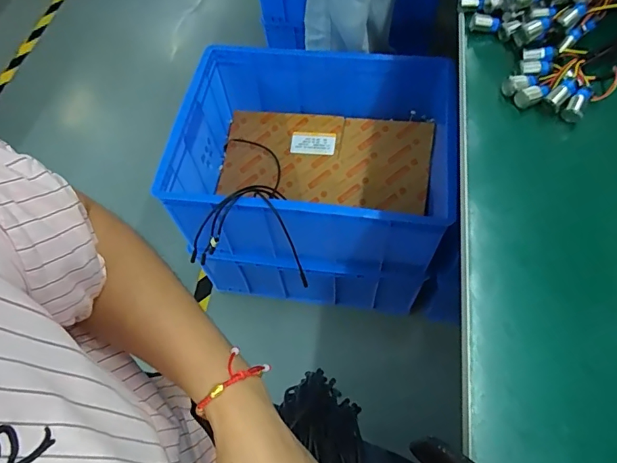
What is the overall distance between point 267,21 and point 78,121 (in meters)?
0.821

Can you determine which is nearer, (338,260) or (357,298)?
(338,260)

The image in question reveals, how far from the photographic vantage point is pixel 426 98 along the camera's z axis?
0.994 m

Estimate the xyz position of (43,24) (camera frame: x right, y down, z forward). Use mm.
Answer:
(-1028, -805, 1758)

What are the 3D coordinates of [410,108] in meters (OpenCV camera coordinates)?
(0.228, -0.274, 1.018)

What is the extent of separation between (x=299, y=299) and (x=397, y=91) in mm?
547

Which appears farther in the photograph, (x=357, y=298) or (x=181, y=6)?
(x=181, y=6)

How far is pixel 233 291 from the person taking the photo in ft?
3.779

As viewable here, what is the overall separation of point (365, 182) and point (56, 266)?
2.498 ft

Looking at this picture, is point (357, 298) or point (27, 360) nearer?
point (27, 360)

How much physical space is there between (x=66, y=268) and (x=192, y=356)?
120mm

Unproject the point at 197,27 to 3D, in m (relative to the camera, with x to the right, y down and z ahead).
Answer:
(-0.449, -0.824, 1.835)

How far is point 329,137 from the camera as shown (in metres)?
0.998

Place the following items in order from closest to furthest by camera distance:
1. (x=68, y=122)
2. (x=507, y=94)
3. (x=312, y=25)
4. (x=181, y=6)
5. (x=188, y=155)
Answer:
(x=507, y=94) → (x=188, y=155) → (x=312, y=25) → (x=68, y=122) → (x=181, y=6)

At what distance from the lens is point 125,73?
1704 mm

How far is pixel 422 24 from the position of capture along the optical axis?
1.312 metres

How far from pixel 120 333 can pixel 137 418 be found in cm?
10.8

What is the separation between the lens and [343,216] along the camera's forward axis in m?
0.775

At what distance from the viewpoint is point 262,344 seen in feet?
3.833

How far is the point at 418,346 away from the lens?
1071 millimetres

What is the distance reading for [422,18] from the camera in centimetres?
130.8

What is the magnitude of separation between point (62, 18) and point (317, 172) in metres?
1.422

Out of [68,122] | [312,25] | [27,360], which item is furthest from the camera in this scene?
[68,122]
